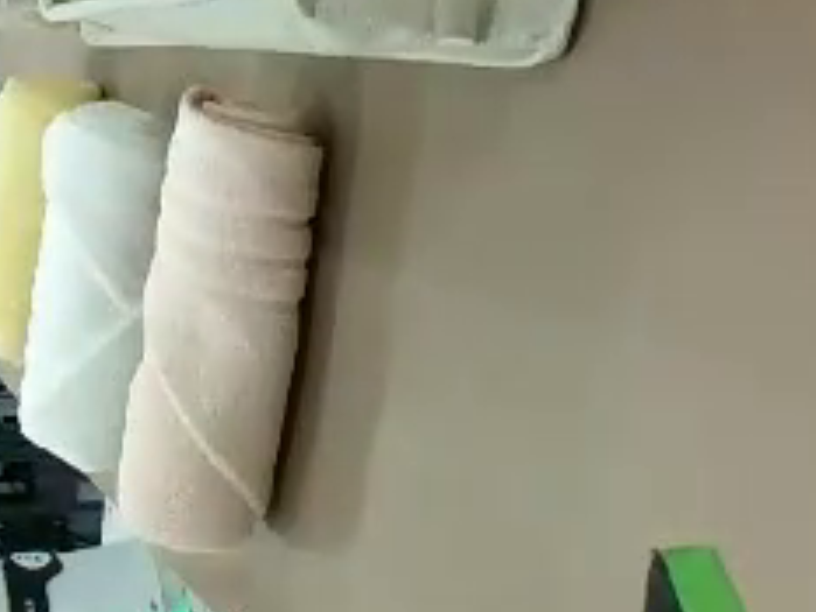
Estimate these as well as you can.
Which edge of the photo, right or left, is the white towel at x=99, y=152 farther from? right
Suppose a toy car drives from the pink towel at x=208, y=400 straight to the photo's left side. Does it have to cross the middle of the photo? no
